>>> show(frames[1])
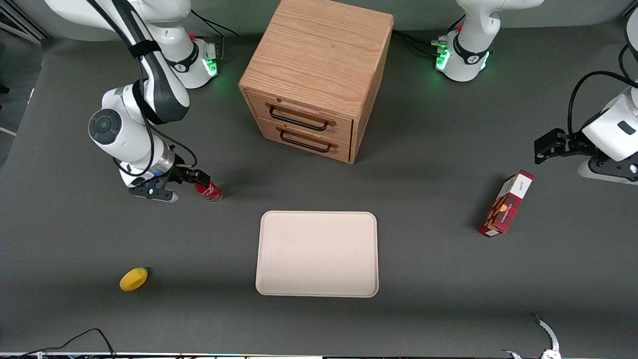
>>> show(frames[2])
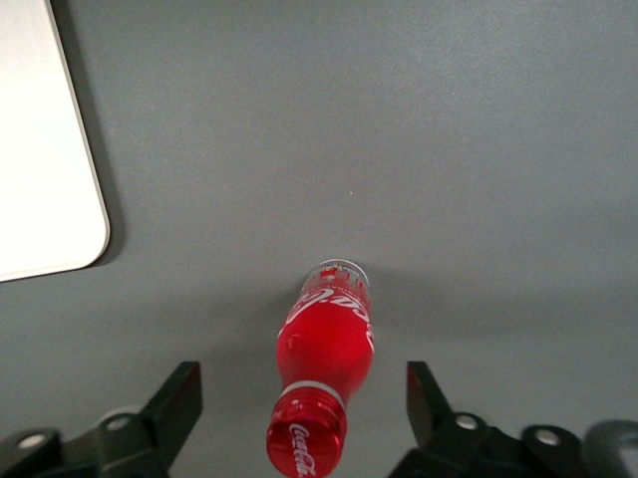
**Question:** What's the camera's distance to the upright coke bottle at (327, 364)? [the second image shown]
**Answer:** 6.6 inches

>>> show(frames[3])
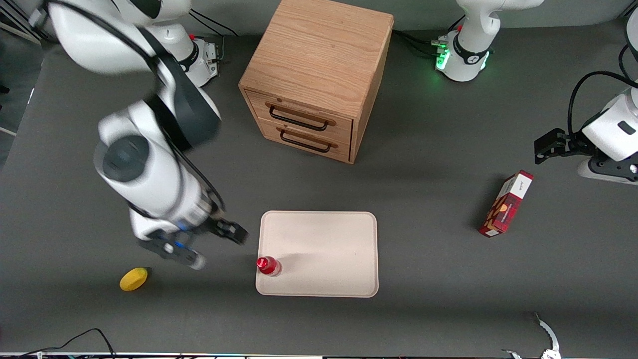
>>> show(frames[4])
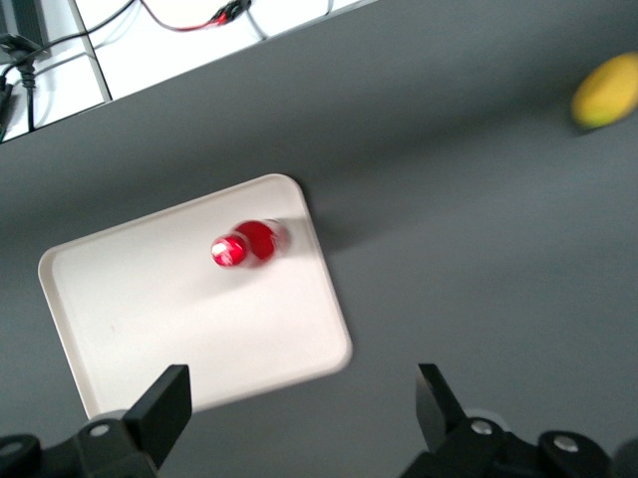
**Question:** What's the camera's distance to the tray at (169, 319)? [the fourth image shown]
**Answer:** 20.0 inches

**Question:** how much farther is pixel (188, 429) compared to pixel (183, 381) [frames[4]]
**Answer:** 14.9 inches

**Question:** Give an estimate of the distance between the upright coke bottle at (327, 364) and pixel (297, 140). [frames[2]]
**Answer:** 6.9 inches

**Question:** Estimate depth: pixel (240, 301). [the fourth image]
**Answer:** 19.7 inches

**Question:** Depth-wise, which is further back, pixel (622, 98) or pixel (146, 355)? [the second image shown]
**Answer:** pixel (146, 355)

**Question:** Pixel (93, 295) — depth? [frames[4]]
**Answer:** 20.2 inches

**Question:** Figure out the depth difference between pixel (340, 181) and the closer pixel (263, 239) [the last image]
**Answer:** 3.8 inches

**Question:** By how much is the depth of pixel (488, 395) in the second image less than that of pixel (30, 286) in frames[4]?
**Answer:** 8.1 inches

